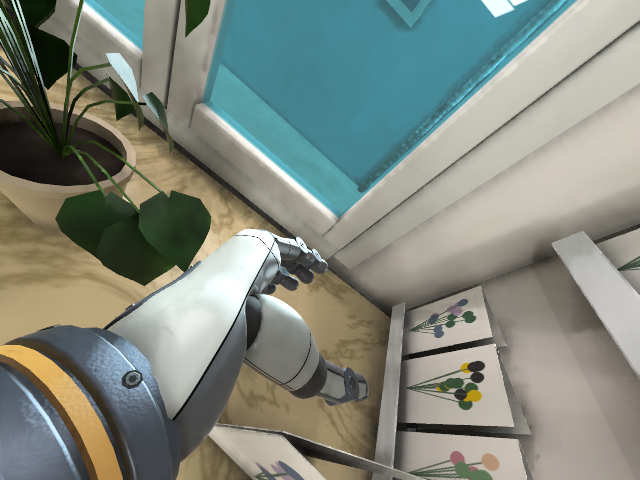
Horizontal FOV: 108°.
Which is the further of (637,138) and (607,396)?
(637,138)

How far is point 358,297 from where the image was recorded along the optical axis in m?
0.615

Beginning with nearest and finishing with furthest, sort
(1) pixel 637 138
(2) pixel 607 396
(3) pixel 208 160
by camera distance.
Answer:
(2) pixel 607 396, (1) pixel 637 138, (3) pixel 208 160

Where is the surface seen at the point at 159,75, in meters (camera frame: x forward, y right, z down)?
(0.431, -0.301, -0.308)

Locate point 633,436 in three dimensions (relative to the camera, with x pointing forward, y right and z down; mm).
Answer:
(242, 329, 207)

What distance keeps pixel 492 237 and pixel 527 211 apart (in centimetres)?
6.9

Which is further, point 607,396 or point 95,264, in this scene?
point 95,264

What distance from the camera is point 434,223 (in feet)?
1.523

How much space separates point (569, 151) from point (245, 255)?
18.49 inches

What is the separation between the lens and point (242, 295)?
0.300ft

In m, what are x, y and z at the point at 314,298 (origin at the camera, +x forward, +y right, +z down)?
(0.532, -0.013, 0.135)

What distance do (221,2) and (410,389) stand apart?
694 mm

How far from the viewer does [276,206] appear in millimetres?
545

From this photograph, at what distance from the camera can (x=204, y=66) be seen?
15.77 inches

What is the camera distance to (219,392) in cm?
7.0

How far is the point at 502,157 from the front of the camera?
342 millimetres

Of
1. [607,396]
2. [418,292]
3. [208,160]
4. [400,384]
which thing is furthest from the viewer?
[418,292]

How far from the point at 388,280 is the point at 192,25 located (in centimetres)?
57.9

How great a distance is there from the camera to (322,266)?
0.689 ft

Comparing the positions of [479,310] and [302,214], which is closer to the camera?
[479,310]

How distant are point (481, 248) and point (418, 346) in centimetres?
23.4

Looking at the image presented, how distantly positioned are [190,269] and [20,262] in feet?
1.274

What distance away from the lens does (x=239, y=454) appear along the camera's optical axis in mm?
263
